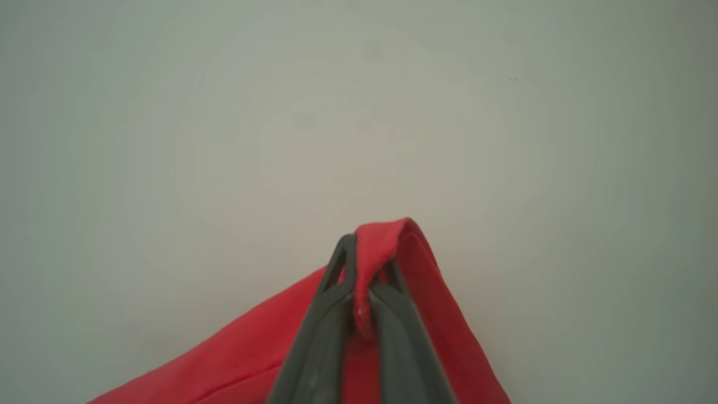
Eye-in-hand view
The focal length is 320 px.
(1) Pixel (535, 363) is how far from the camera in m? Return JSON.
Solution: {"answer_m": 0.292}
(2) How far is pixel (535, 363) to pixel (313, 237) in m? Return JSON.
Solution: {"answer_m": 0.264}
(3) Quick one: depth of pixel (645, 123) in m? Return JSON.
Solution: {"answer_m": 0.298}
(4) Quick one: depth of pixel (612, 403) in m? Return JSON.
Solution: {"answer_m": 0.297}
(5) Please determine how far apart pixel (47, 278) and pixel (612, 403) are. [m] Return JSON.
Solution: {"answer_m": 0.710}
(6) What's the camera's distance to pixel (77, 289) in m? Return JSON.
Solution: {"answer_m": 0.409}
(7) How much distance separates the camera from pixel (578, 135) in m? Return JSON.
Solution: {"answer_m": 0.311}
